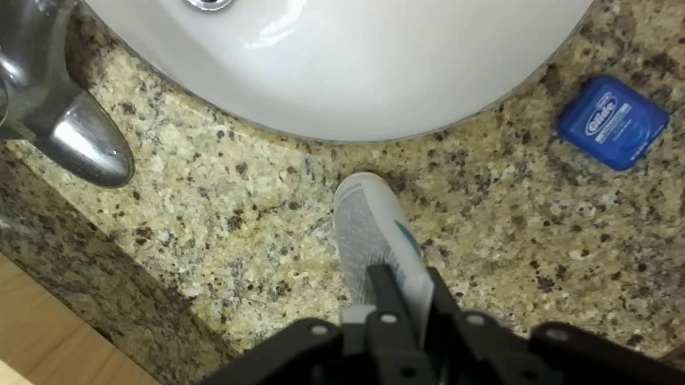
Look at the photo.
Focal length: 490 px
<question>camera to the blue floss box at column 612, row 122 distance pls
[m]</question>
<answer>0.284 meters</answer>
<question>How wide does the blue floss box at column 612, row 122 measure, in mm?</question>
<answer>49 millimeters</answer>
